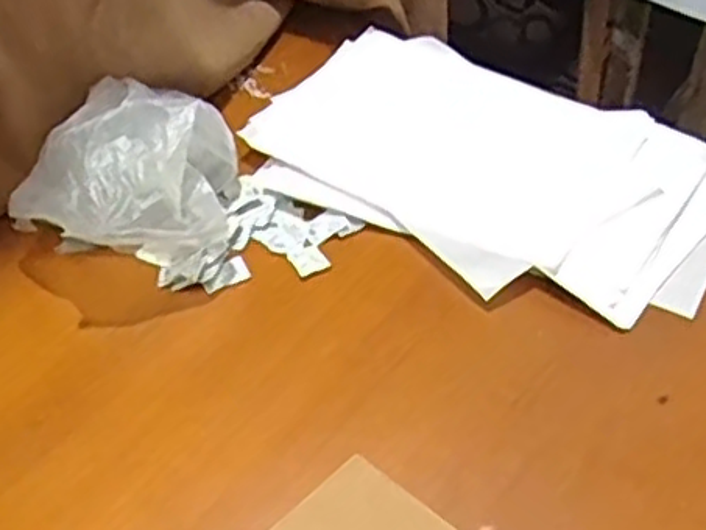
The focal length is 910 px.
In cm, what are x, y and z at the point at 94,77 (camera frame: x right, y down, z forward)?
(-23.3, -16.9, 81.0)

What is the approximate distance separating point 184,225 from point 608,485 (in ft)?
1.273

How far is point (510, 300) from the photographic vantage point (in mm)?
756

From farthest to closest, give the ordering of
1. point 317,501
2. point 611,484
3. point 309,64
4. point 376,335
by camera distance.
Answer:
point 309,64
point 376,335
point 611,484
point 317,501

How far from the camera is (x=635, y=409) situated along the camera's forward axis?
691 mm

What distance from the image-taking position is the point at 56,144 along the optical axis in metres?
0.762

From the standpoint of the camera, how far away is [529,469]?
664mm

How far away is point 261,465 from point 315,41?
0.547 metres

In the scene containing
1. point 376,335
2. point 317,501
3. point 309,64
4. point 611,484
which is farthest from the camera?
point 309,64

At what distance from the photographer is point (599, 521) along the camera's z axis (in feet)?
2.100

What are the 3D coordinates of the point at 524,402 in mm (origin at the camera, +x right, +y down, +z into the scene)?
(130, 105, 692)

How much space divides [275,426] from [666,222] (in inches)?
15.10

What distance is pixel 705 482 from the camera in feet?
2.151

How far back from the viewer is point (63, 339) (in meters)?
0.751

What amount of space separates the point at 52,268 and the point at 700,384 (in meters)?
0.553

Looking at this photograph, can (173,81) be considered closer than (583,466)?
No

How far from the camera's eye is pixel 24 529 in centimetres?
63.1

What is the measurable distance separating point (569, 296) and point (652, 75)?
1019mm

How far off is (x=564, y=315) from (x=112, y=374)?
0.370 metres

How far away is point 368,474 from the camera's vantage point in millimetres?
540

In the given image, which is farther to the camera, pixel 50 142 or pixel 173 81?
pixel 173 81

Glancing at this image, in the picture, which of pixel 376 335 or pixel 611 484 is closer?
pixel 611 484

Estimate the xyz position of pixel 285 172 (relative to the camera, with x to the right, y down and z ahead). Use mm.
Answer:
(-64, -89, 867)
